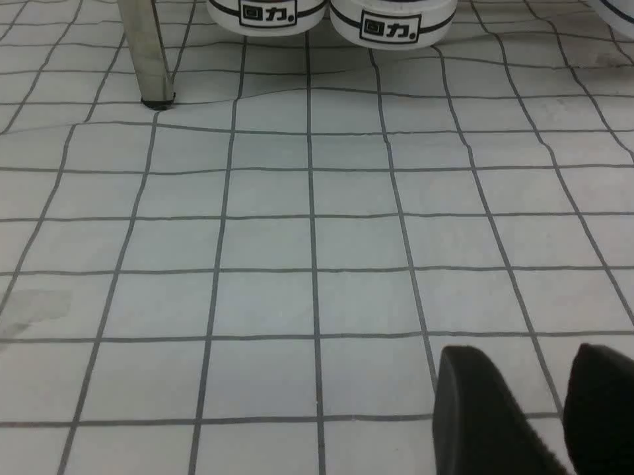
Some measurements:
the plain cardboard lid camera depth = not in view
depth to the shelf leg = 14.5 inches
